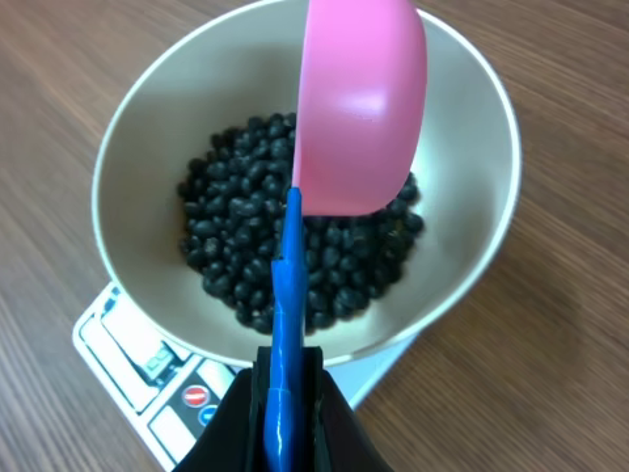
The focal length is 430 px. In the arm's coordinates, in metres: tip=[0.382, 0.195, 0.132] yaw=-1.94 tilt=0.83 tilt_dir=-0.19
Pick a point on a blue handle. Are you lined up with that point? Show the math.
Blue handle: at (283, 412)
Spot straight below the gripper: (285, 391)
Gap right in the image ≈ 0.004 m
Gap up in the image ≈ -0.004 m
Image right, in the arm's axes = (cos(yaw), sin(yaw)) = (cos(-1.94), sin(-1.94)) = (-0.361, -0.933)
Image up, in the arm's axes = (-sin(yaw), cos(yaw)) = (0.933, -0.361)
Move = gap right · image right + gap up · image up = 0.004 · (-0.361, -0.933) + (-0.004) · (0.933, -0.361) = (-0.005, -0.002) m
Target = tip + move = (0.382, 0.195) + (-0.005, -0.002) = (0.377, 0.193) m
Distance to move = √((-0.005)² + (-0.002)²) = 0.005 m
Lined up (within 0.02 m)? 0.005 < 0.02, so yes
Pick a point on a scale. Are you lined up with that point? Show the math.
Scale: at (167, 386)
Spot straight below the gripper: (285, 391)
Gap right in the image ≈ -0.091 m
Gap up in the image ≈ 0.007 m
Image right, in the arm's axes = (cos(yaw), sin(yaw)) = (cos(-1.94), sin(-1.94)) = (-0.361, -0.933)
Image up, in the arm's axes = (-sin(yaw), cos(yaw)) = (0.933, -0.361)
Move = gap right · image right + gap up · image up = -0.091 · (-0.361, -0.933) + 0.007 · (0.933, -0.361) = (0.039, 0.082) m
Target = tip + move = (0.382, 0.195) + (0.039, 0.082) = (0.421, 0.277) m
Distance to move = √(0.039² + 0.082²) = 0.091 m
Lined up (within 0.02 m)? 0.091 ≥ 0.02, so no
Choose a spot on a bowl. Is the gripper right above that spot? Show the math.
Bowl: at (222, 79)
Spot straight below the gripper: (285, 391)
Gap right in the image ≈ -0.047 m
Gap up in the image ≈ 0.152 m
Image right, in the arm's axes = (cos(yaw), sin(yaw)) = (cos(-1.94), sin(-1.94)) = (-0.361, -0.933)
Image up, in the arm's axes = (-sin(yaw), cos(yaw)) = (0.933, -0.361)
Move = gap right · image right + gap up · image up = -0.047 · (-0.361, -0.933) + 0.152 · (0.933, -0.361) = (0.159, -0.011) m
Target = tip + move = (0.382, 0.195) + (0.159, -0.011) = (0.541, 0.184) m
Distance to move = √(0.159² + (-0.011)²) = 0.159 m
Lined up (within 0.02 m)? 0.159 ≥ 0.02, so no
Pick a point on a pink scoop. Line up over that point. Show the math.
Pink scoop: at (364, 57)
Spot straight below the gripper: (285, 391)
Gap right in the image ≈ 0.022 m
Gap up in the image ≈ 0.084 m
Image right, in the arm's axes = (cos(yaw), sin(yaw)) = (cos(-1.94), sin(-1.94)) = (-0.361, -0.933)
Image up, in the arm's axes = (-sin(yaw), cos(yaw)) = (0.933, -0.361)
Move = gap right · image right + gap up · image up = 0.022 · (-0.361, -0.933) + 0.084 · (0.933, -0.361) = (0.070, -0.051) m
Target = tip + move = (0.382, 0.195) + (0.070, -0.051) = (0.452, 0.144) m
Distance to move = √(0.070² + (-0.051)²) = 0.087 m
Lined up to begin with (within 0.02 m)? 0.087 ≥ 0.02, so no
